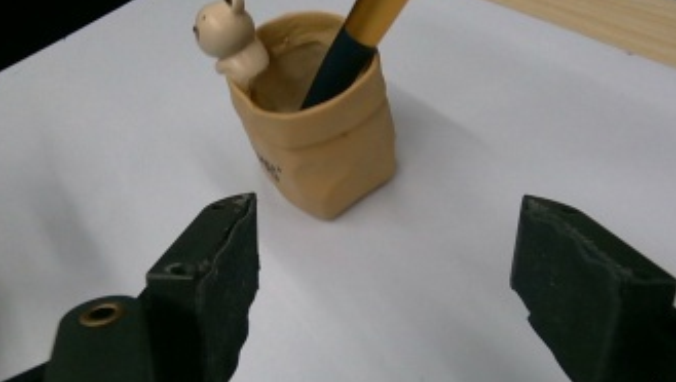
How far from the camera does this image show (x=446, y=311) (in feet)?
0.64

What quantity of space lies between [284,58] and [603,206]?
0.565 ft

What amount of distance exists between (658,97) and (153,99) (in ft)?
1.09

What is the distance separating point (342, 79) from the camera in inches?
7.80

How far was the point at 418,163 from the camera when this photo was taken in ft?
0.81

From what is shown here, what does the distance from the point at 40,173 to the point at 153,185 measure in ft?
0.33

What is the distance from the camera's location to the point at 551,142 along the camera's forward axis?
0.23 m

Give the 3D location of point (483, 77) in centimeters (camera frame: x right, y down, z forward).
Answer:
(9.0, -7.1, 27.5)

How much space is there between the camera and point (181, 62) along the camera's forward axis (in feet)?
1.19

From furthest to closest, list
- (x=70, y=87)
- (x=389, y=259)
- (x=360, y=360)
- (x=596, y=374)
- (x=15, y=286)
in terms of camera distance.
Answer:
(x=70, y=87)
(x=15, y=286)
(x=389, y=259)
(x=360, y=360)
(x=596, y=374)

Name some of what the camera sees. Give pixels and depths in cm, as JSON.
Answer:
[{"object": "tan bag-shaped pot", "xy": [323, 138], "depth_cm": 19.0}, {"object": "gold-handled brush", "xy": [374, 7], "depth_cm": 17.4}]

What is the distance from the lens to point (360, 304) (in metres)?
0.21

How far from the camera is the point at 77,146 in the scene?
0.33m

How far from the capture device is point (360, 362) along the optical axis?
0.19m

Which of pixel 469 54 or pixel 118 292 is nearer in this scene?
pixel 118 292

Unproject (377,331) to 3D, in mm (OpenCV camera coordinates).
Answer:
(17, 62, 197)

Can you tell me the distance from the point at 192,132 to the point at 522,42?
229mm

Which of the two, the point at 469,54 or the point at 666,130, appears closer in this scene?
the point at 666,130
